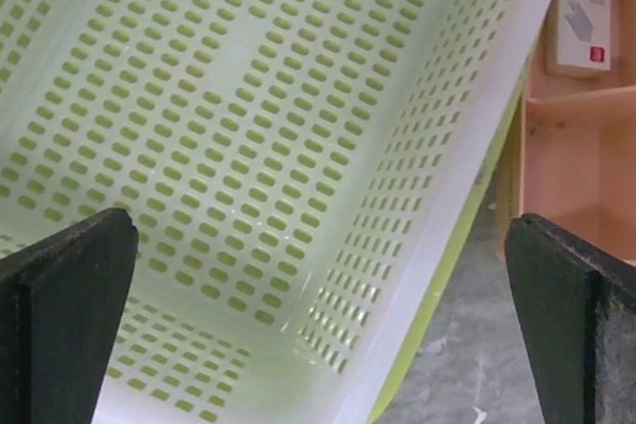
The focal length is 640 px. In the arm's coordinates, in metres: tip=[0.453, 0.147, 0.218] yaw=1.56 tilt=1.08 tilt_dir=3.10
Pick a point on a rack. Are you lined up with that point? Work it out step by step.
Rack: pixel (620, 165)
Where the gripper would land, going straight down: (315, 258)
Error right in the picture: about 0.166 m
Error up in the picture: about 0.049 m
Picture right, in the arm's axes = (cos(yaw), sin(yaw)) = (cos(1.56), sin(1.56)) = (0.011, 1.000)
Picture up, in the arm's axes = (-sin(yaw), cos(yaw)) = (-1.000, 0.011)
Move = error right * picture right + error up * picture up = 0.166 * (0.011, 1.000) + 0.049 * (-1.000, 0.011) = (-0.047, 0.167) m
New position = tip + move = (0.453, 0.147) + (-0.047, 0.167) = (0.406, 0.314) m
Distance to move = sqrt((-0.047)^2 + 0.167^2) = 0.173 m
Lined up (within 0.02 m)? 0.173 >= 0.02, so no
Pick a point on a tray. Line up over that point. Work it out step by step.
Tray: pixel (195, 48)
Where the gripper would land, going straight down: (315, 258)
Error right in the picture: about -0.069 m
Error up in the picture: about 0.117 m
Picture right, in the arm's axes = (cos(yaw), sin(yaw)) = (cos(1.56), sin(1.56)) = (0.011, 1.000)
Picture up, in the arm's axes = (-sin(yaw), cos(yaw)) = (-1.000, 0.011)
Move = error right * picture right + error up * picture up = -0.069 * (0.011, 1.000) + 0.117 * (-1.000, 0.011) = (-0.118, -0.068) m
New position = tip + move = (0.453, 0.147) + (-0.118, -0.068) = (0.335, 0.079) m
Distance to move = sqrt((-0.118)^2 + (-0.068)^2) = 0.136 m
Lined up before moving (within 0.02 m)? 0.136 >= 0.02, so no
